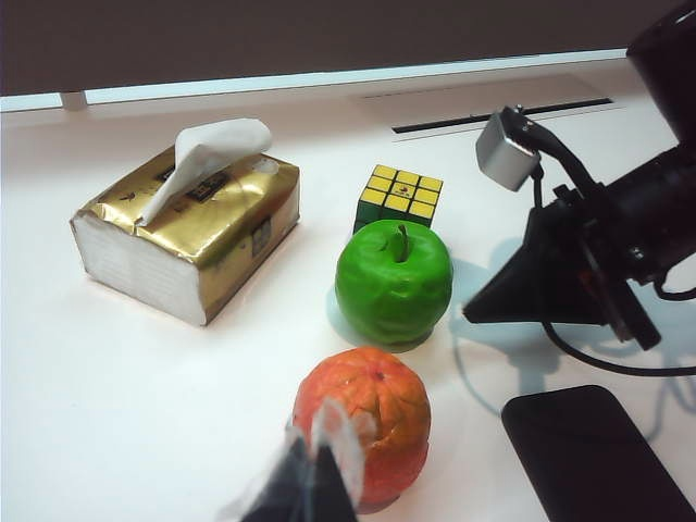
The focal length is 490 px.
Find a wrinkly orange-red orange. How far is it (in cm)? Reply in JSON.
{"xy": [364, 418], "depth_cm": 22.4}
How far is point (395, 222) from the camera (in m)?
0.332
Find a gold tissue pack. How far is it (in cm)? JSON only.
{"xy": [190, 233], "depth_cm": 31.3}
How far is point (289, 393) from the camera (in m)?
0.305
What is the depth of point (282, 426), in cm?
28.9
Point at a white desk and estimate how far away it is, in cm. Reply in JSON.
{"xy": [129, 393], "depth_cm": 29.3}
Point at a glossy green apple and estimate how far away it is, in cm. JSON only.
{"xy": [395, 281], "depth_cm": 29.6}
